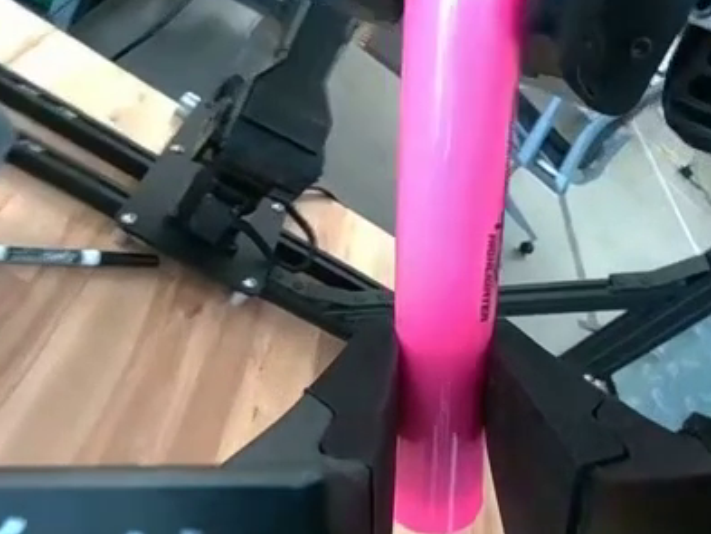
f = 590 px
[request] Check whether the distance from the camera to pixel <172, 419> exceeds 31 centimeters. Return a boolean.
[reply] True
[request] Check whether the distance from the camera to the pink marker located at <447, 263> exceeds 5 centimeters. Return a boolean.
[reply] True
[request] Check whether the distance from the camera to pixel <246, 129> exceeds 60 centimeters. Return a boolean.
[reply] False
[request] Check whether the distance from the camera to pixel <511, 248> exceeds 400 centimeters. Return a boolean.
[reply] False
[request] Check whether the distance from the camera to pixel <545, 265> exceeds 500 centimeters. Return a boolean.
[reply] False
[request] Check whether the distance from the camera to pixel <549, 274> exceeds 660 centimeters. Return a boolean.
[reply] False
